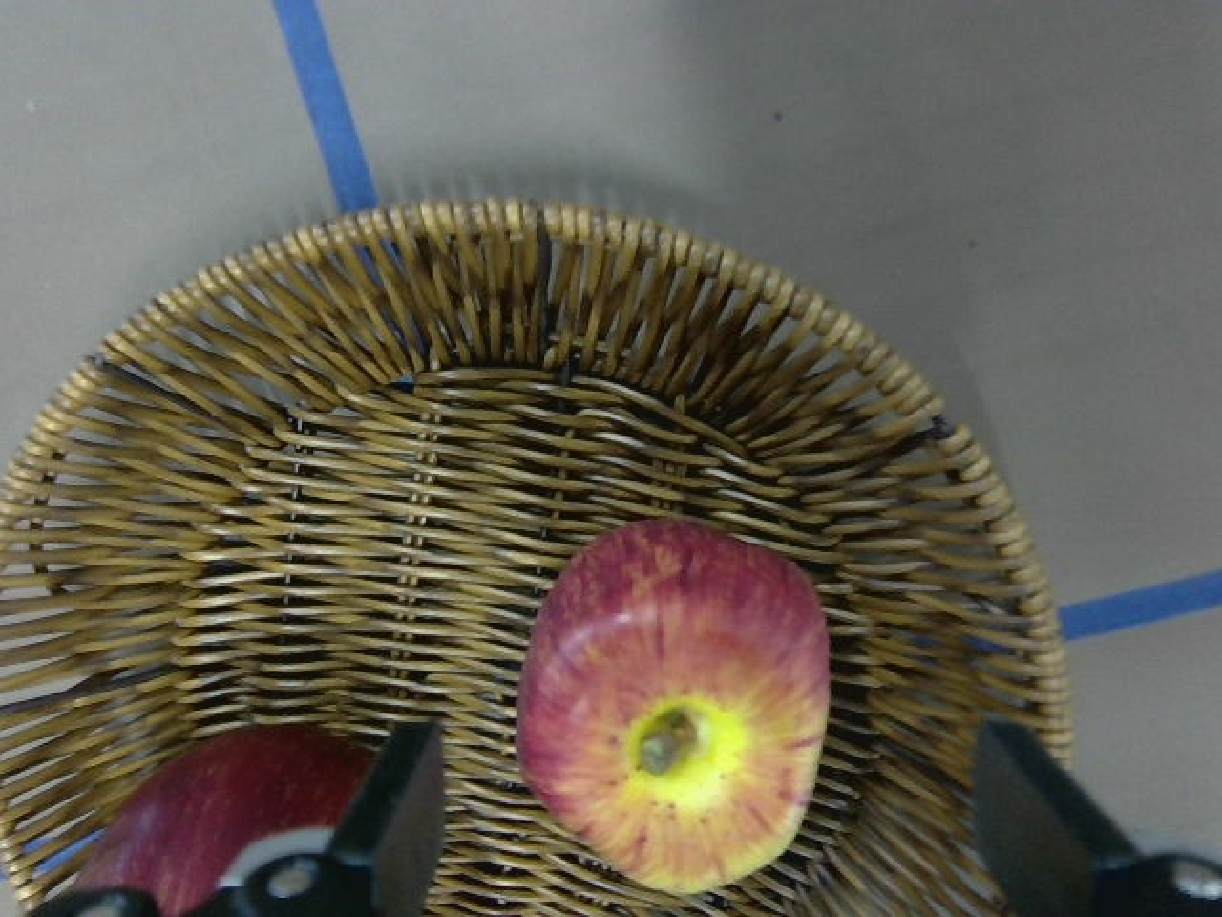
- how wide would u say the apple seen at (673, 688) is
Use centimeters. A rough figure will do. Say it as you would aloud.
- six centimetres
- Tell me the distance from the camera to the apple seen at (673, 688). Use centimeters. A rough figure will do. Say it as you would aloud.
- sixteen centimetres
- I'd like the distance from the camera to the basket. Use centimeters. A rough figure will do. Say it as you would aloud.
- twenty-two centimetres
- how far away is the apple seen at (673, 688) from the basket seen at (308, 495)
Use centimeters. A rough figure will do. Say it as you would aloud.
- eleven centimetres
